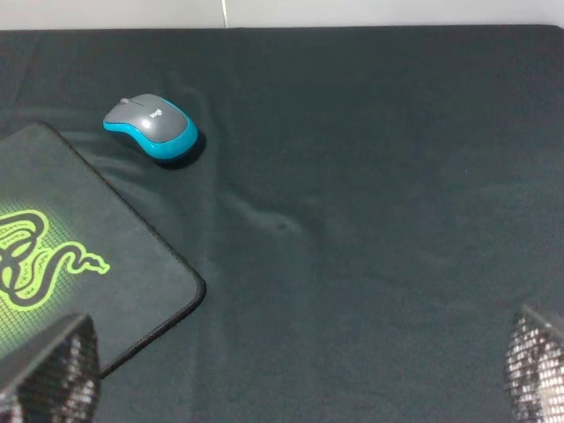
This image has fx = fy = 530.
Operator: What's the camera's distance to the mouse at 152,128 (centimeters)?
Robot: From where the picture was taken, the mouse at 152,128 is about 46.3cm away.
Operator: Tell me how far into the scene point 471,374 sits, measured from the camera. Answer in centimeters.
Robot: The z-distance from the camera to point 471,374 is 35.4cm.
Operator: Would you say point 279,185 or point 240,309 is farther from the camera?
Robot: Comparing point 279,185 with point 240,309, the object at greater depth is point 279,185.
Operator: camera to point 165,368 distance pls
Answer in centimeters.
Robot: The depth of point 165,368 is 36.3cm.
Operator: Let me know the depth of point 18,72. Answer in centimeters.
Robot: The depth at point 18,72 is 58.8cm.
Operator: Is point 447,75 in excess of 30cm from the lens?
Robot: Yes
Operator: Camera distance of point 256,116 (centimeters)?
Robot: The range from the camera to point 256,116 is 52.9cm.
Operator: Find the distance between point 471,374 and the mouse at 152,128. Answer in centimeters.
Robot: Measured point to point, point 471,374 and the mouse at 152,128 are 31.8cm apart.
